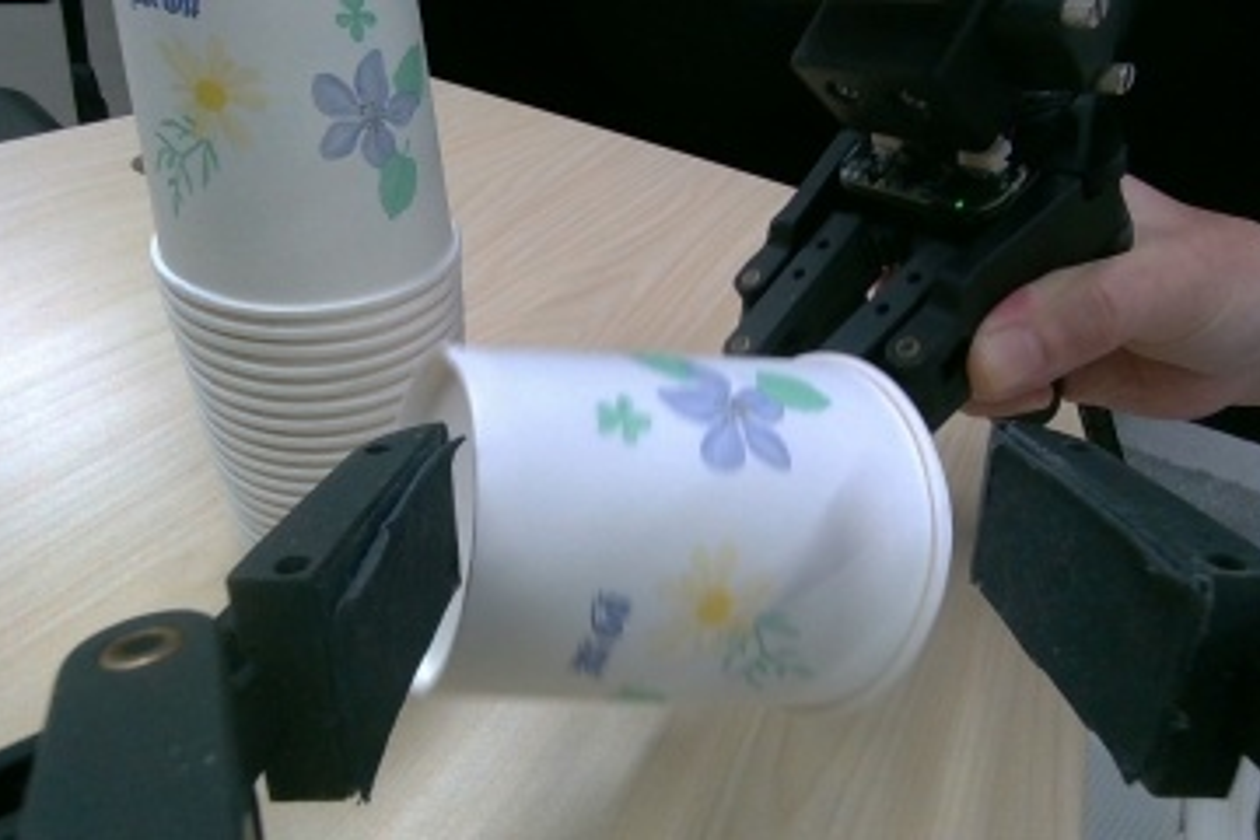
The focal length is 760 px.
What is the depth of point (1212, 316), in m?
0.18
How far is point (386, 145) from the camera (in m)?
0.16
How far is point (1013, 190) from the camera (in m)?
0.16
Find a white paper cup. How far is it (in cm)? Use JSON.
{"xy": [708, 533], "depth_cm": 11.9}
